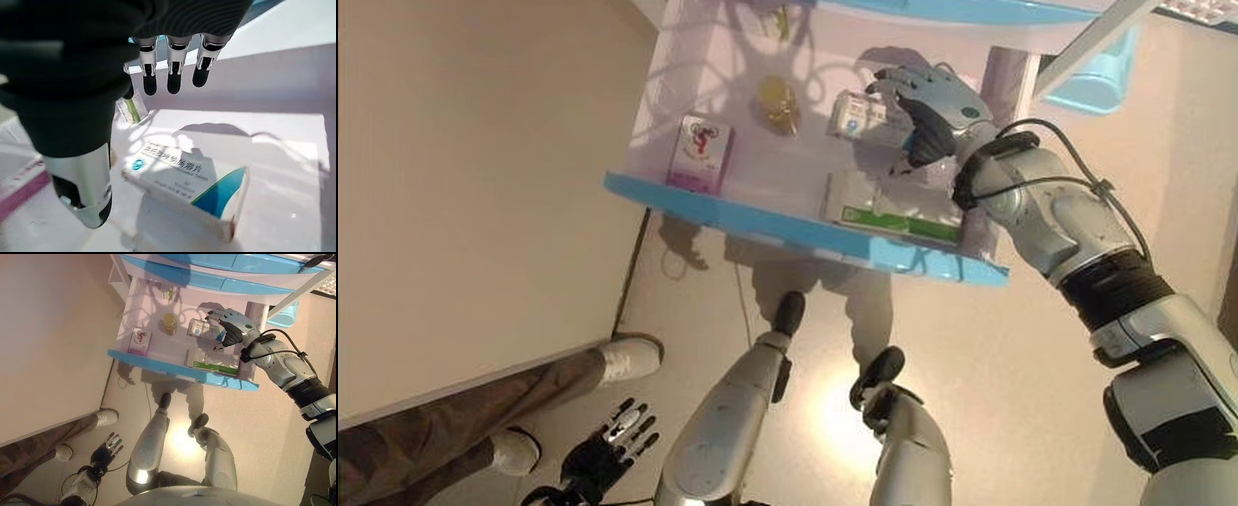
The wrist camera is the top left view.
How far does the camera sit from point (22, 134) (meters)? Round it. Roughly 0.28m
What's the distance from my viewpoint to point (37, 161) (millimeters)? Roughly 273mm
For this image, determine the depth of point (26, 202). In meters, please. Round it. Roughly 0.23m
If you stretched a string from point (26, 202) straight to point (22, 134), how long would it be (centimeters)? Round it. Roughly 12cm
